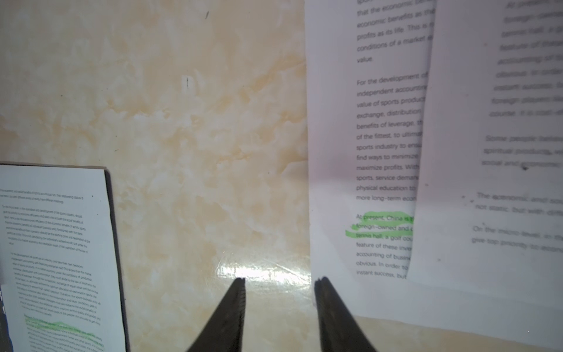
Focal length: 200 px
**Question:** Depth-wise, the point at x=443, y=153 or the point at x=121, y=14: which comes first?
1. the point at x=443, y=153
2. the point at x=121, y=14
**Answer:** 1. the point at x=443, y=153

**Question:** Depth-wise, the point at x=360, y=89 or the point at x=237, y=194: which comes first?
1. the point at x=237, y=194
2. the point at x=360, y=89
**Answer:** 2. the point at x=360, y=89

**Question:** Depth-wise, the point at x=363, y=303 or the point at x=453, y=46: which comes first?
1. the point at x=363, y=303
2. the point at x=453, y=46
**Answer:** 2. the point at x=453, y=46

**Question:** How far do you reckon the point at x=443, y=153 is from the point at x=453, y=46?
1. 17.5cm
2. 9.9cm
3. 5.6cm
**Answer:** 3. 5.6cm

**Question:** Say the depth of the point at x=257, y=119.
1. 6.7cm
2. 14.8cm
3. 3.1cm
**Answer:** 2. 14.8cm

